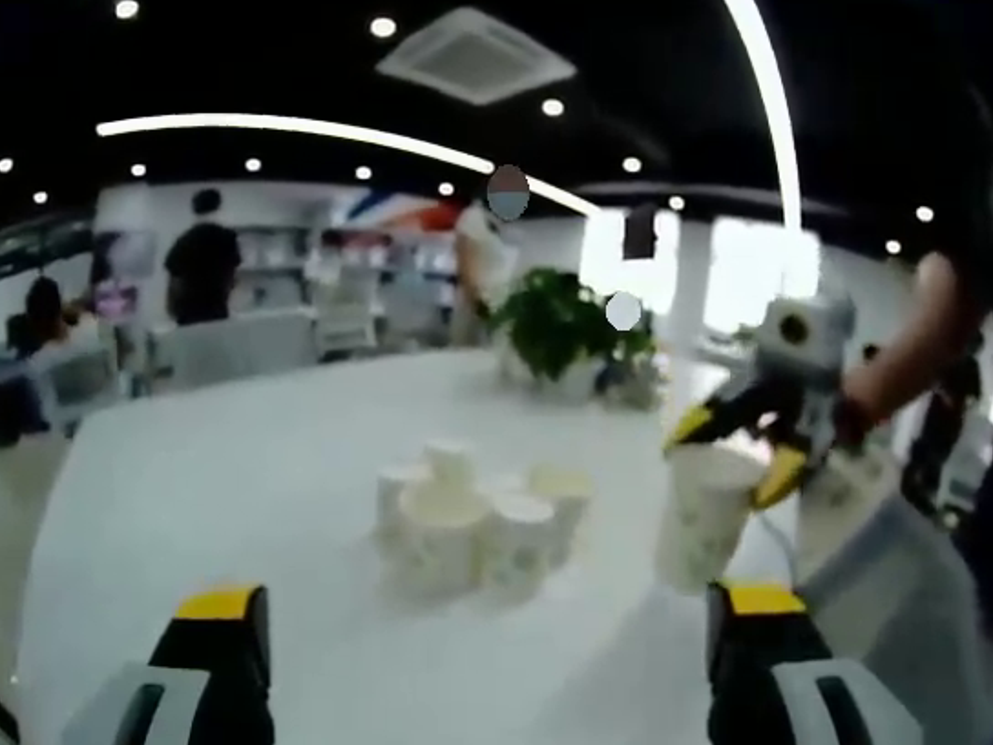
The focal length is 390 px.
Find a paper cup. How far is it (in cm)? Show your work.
Location: (444, 517)
Edges: (404, 537), (479, 537)
Apparent span = 479 - 404 = 75 px
Physical span ≈ 6.1 cm
Depth = focal length * physical span / apparent span = 390 * 6.1 / 75 = 31.7 cm
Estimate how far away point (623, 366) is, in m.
0.90
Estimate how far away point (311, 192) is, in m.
4.28
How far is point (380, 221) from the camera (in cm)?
507.2
